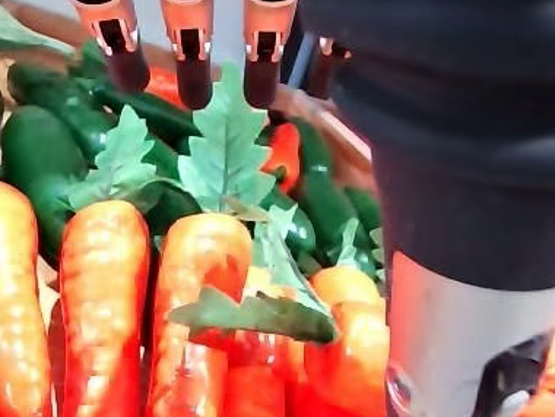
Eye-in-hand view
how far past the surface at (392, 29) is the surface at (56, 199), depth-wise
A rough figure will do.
The extra depth of the surface at (56, 199) over the surface at (392, 29) is 19 cm.
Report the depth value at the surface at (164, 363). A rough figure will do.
The surface at (164, 363) sits 18 cm from the camera.
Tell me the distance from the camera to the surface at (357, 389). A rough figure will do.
From the lens, the surface at (357, 389) is about 19 cm away.
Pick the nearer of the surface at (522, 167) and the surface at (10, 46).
Of the surface at (10, 46) and the surface at (522, 167), the one nearer the lens is the surface at (522, 167).
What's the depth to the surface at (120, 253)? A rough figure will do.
The scene depth at the surface at (120, 253) is 21 cm.
